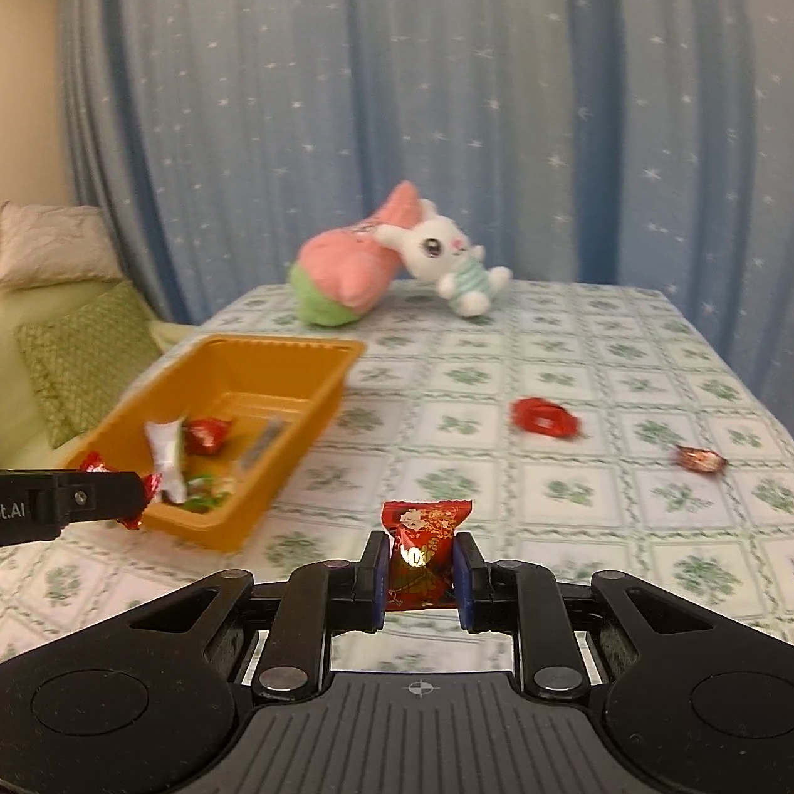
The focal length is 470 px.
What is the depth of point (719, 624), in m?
0.063
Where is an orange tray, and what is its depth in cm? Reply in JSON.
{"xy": [249, 380], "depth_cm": 51.7}
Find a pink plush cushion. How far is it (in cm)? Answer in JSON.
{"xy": [346, 264], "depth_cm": 59.0}
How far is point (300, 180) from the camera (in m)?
0.935
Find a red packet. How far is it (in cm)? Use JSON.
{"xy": [422, 530], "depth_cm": 14.1}
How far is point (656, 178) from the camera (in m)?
0.673
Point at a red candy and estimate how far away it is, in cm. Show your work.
Location: (534, 414)
Edges: (511, 410), (579, 423)
Apparent span = √((579 - 511)² + (423 - 410)²) = 69 px
Real span ≈ 6.6 cm
Distance = focal length · real span / apparent span = 470 · 6.6 / 69 = 45.0 cm
